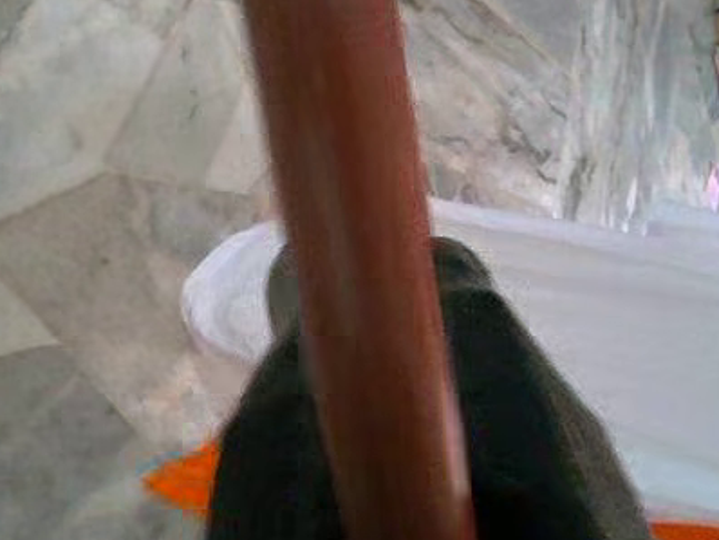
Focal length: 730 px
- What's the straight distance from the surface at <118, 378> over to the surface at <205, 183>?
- approx. 26.2 cm
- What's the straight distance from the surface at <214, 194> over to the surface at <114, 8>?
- approx. 25.3 cm
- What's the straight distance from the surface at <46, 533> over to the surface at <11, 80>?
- approx. 50.0 cm
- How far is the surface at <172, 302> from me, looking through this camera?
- approx. 90.0 cm
